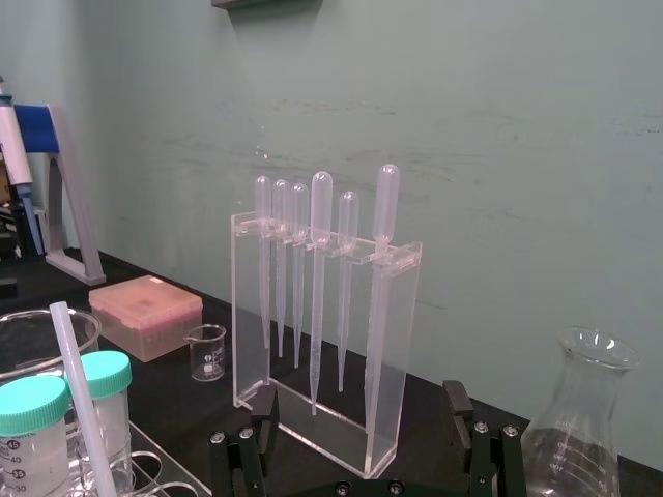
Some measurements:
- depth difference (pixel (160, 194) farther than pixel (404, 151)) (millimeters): 438
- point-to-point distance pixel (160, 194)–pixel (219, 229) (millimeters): 249
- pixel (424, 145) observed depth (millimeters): 665
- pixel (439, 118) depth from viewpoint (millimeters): 641
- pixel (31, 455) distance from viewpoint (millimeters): 206
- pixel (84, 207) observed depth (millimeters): 640
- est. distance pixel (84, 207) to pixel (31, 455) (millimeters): 528
